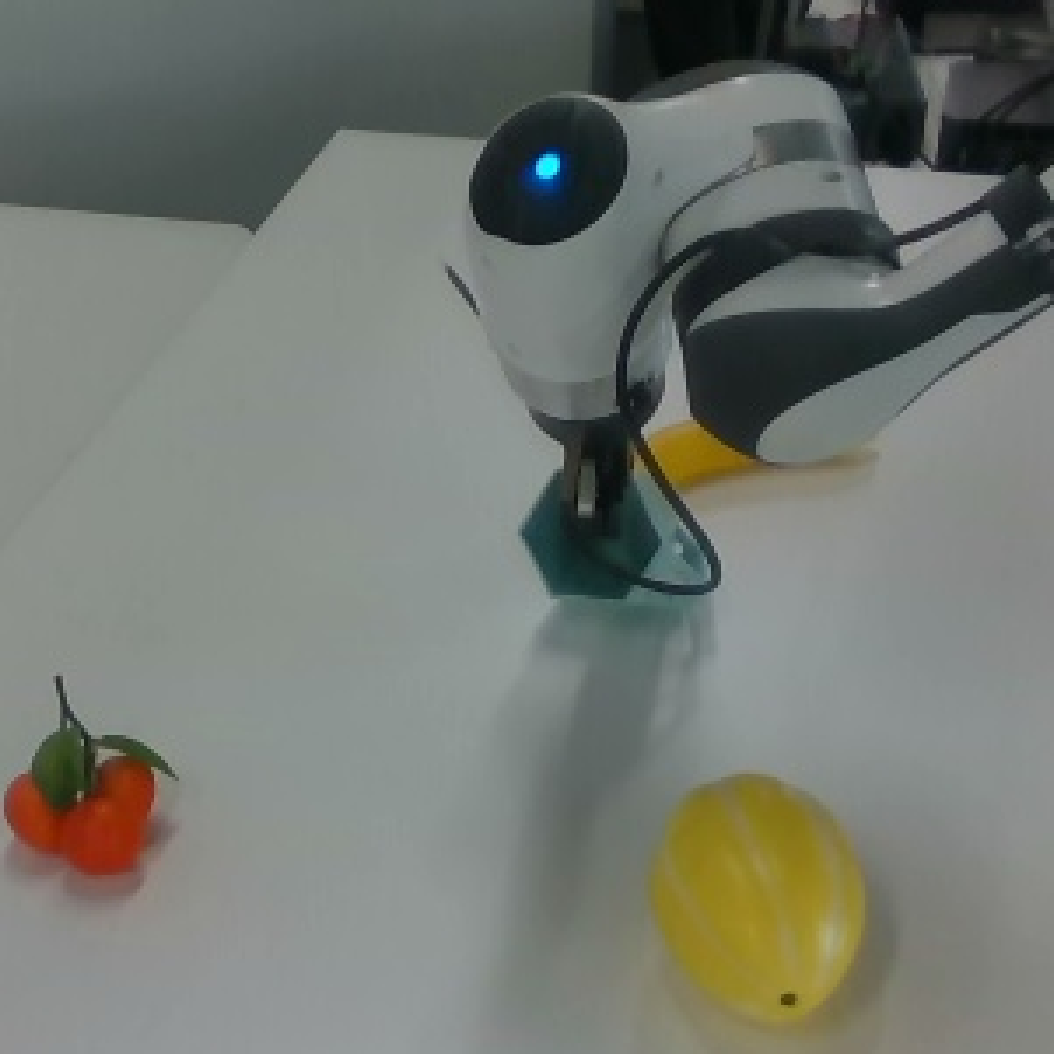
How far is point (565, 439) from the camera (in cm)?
111.6
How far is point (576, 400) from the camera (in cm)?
104.6
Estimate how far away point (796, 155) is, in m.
0.924
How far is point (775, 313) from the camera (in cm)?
90.5
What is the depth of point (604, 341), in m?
0.995
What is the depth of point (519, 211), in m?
0.917
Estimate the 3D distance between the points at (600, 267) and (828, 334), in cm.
10.1
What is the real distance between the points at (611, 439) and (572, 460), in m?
0.032
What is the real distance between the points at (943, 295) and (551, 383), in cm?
20.5
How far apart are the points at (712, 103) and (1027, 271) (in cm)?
15.7
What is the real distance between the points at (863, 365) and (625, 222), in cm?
11.7
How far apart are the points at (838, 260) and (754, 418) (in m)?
0.074
